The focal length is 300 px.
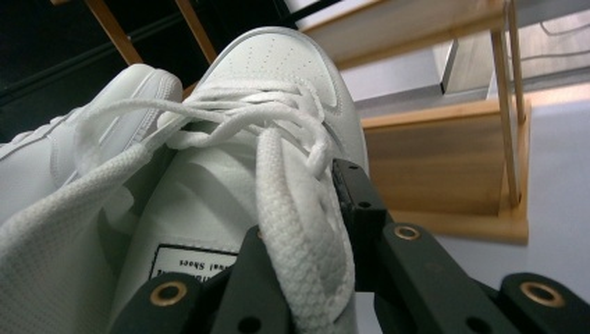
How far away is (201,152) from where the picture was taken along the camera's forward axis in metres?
0.124

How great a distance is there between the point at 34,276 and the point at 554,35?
2.476 meters

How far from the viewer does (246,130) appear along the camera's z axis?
4.28 inches

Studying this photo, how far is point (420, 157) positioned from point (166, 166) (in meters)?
0.341

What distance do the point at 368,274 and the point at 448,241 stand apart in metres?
0.243

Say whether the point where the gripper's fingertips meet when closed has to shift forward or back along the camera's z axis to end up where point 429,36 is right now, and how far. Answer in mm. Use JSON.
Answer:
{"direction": "forward", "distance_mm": 73}

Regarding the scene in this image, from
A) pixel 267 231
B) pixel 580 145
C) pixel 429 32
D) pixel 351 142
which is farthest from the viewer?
pixel 580 145

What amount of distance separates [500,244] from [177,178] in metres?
0.271

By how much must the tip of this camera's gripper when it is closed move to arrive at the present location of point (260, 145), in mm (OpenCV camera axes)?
(-18, -13, -25)

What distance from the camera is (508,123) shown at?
0.234m

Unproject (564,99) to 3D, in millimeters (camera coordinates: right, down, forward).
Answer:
(328, -81, 365)

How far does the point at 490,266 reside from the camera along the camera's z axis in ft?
0.815

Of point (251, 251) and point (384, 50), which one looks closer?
point (251, 251)

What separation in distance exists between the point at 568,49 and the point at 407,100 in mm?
848

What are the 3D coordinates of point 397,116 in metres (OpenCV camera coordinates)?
(0.170, -0.083, 0.500)

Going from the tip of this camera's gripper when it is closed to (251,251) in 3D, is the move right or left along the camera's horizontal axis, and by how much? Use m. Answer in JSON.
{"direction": "left", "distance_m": 0.019}

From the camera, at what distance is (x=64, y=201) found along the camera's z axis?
7.7 cm

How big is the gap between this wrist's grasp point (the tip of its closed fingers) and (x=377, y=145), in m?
0.366

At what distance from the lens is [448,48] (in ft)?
6.625

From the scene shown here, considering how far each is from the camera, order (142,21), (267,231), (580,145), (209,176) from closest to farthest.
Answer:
(267,231) < (209,176) < (580,145) < (142,21)

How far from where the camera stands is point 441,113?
1.462 ft

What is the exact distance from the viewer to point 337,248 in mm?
67

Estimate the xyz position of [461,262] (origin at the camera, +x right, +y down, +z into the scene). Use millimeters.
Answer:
(146, 84, 263)

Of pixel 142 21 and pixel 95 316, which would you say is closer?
pixel 95 316

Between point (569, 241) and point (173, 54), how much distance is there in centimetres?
149.1

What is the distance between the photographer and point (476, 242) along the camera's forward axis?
0.887 ft

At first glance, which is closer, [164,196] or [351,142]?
[164,196]
